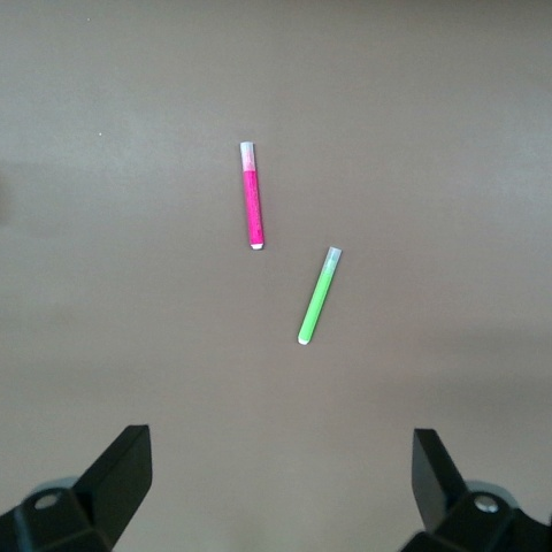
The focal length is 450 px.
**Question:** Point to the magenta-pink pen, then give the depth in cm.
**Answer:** 251,196, 55.7 cm

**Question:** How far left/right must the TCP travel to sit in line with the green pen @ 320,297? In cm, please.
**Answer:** From here, 2.1 cm to the right.

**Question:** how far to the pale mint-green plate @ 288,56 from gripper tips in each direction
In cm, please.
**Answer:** The camera can't see the pale mint-green plate from here.

